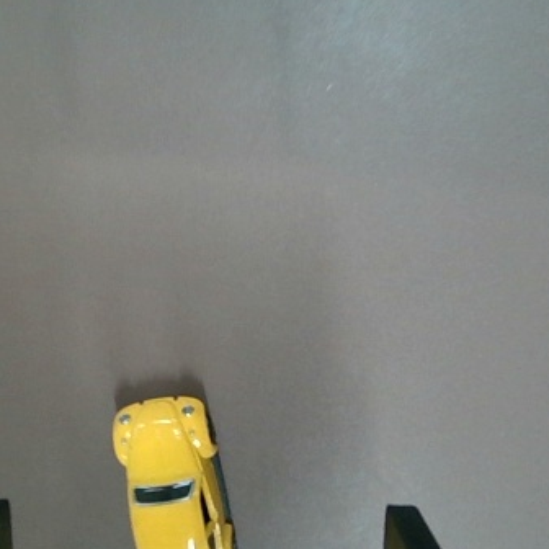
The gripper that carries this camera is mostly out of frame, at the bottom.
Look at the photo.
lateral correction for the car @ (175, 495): 2.0 cm to the left.
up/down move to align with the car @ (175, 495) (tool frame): 4.2 cm down.
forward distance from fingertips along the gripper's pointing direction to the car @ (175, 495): 13.3 cm.
